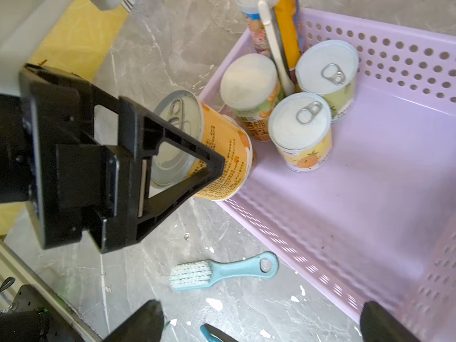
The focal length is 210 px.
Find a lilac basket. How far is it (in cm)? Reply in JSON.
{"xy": [399, 226], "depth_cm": 24.6}
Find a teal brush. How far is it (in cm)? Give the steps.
Location: (193, 275)
Edges: (169, 279), (278, 262)
Size in pixels = √((278 - 169)² + (279 - 262)²) = 110 px
Physical size ≈ 15.9 cm
Depth = focal length × physical size / size in pixels = 210 × 15.9 / 110 = 30.4 cm
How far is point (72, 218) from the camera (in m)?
0.094
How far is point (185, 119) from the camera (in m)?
0.165
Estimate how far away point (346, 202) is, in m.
0.272
